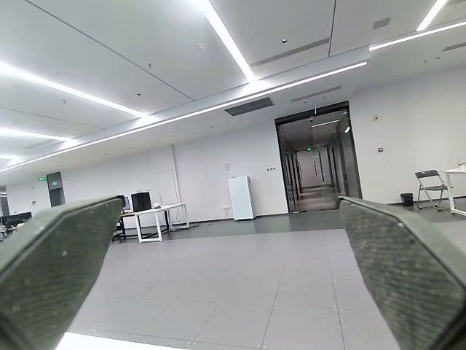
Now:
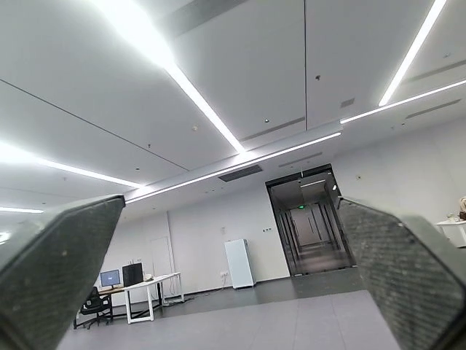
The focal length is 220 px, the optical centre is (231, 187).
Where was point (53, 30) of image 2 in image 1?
out of view
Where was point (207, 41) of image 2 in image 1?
out of view
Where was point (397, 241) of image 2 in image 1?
on the gripper
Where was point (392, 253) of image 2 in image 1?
on the gripper
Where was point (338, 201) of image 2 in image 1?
on the gripper
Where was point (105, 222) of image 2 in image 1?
on the gripper
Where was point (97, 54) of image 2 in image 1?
out of view
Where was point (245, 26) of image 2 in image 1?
out of view
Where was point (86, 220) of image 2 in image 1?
on the gripper
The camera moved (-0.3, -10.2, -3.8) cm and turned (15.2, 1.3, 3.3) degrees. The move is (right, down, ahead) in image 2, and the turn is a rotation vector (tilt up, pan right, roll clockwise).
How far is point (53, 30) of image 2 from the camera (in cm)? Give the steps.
Match in image 1: out of view, so can't triangulate
Depth ≈ 147.9 cm
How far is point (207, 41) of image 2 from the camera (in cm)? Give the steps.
Match in image 1: out of view, so can't triangulate
Depth ≈ 189.3 cm
